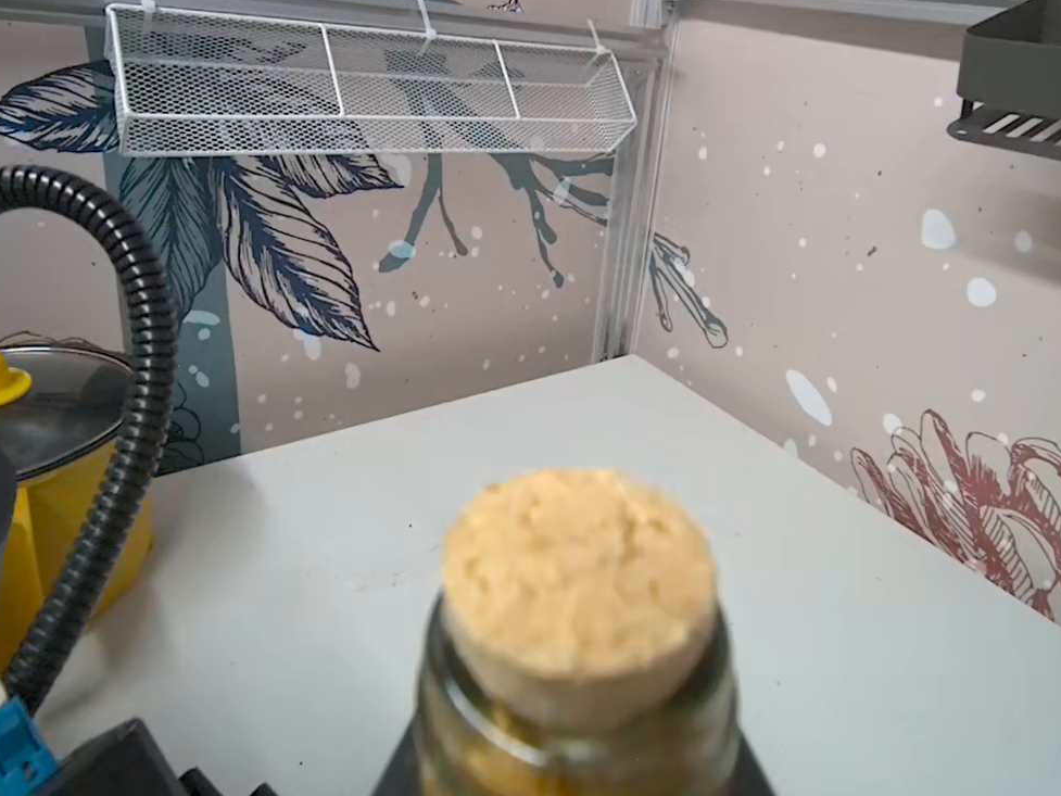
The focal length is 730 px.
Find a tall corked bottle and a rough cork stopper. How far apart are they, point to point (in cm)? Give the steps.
Tall corked bottle: pixel (573, 732), depth ≈ 5.9 cm
Rough cork stopper: pixel (573, 569), depth ≈ 6.4 cm
Difference in the image plane ≈ 1.1 cm
Depth difference = 6.4 − 5.9 = 0.5 cm
Total distance = √(difference in the image plane² + depth difference²) = √(1.1² + 0.5²) = 1.2 cm
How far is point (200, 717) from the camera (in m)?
0.416
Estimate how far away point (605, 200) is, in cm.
89.1
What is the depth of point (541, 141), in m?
0.719
